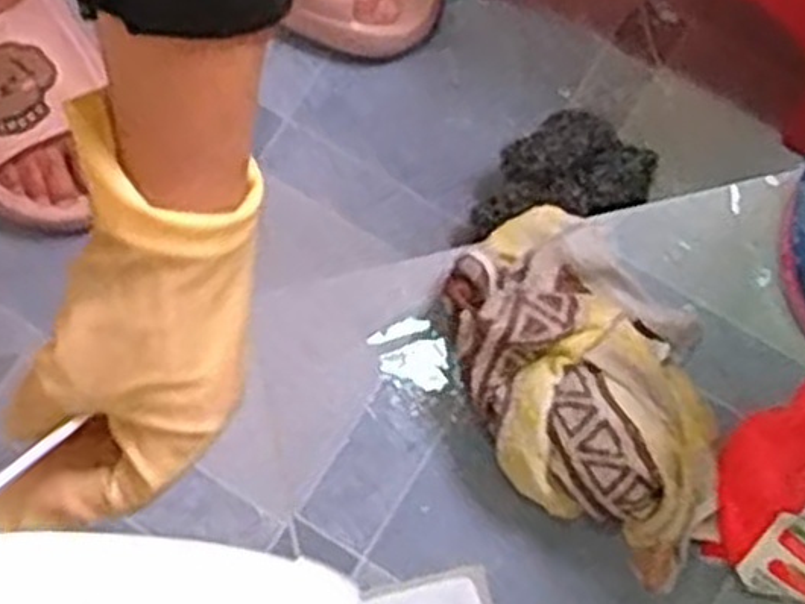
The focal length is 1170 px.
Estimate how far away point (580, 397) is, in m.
0.556
